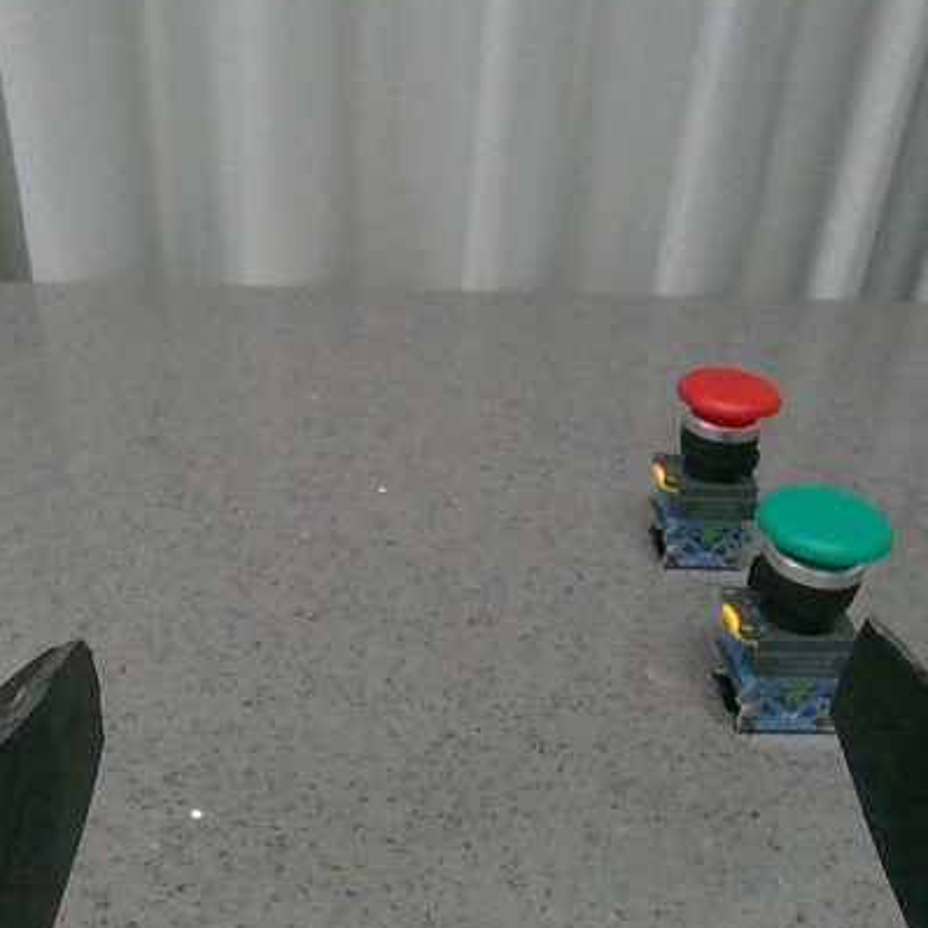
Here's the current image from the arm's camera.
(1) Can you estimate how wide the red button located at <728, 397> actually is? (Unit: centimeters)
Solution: 3.6
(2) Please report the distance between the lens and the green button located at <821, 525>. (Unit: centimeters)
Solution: 27.4
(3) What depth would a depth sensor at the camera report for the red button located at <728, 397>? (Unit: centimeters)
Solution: 34.7
